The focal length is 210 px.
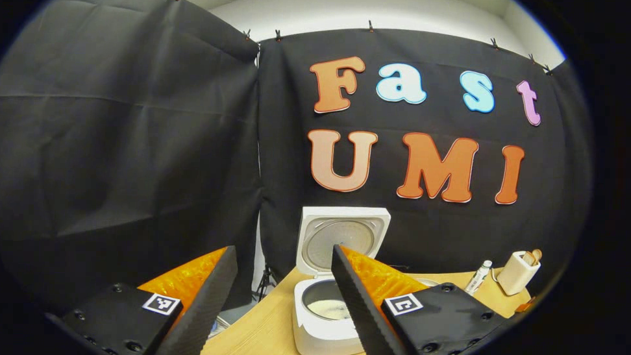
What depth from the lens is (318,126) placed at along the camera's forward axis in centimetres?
94.0

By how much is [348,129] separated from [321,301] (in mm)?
771

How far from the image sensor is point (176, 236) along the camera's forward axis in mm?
623

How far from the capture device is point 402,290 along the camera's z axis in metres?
0.091

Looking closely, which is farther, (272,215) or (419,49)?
(272,215)

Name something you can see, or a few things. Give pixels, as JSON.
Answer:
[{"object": "small bottle", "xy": [478, 276]}, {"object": "table", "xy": [263, 351]}, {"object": "rice cooker", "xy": [325, 332]}, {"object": "toaster", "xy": [517, 271]}]

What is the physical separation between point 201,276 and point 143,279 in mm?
751

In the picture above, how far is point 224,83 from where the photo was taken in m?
0.810

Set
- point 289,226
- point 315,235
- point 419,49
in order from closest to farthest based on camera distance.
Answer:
1. point 315,235
2. point 419,49
3. point 289,226

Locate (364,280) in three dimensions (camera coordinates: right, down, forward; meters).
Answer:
(0.031, 0.068, 0.107)

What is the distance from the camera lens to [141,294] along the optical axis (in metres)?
0.055

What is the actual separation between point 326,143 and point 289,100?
1.090 feet

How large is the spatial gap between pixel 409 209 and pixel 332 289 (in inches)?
19.36

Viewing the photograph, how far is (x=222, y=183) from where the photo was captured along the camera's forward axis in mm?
853

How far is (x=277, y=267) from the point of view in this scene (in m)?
1.170

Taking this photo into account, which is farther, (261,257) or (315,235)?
(261,257)

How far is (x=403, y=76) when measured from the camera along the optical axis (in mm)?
779

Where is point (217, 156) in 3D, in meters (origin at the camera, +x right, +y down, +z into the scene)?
(-0.412, -0.101, 0.806)
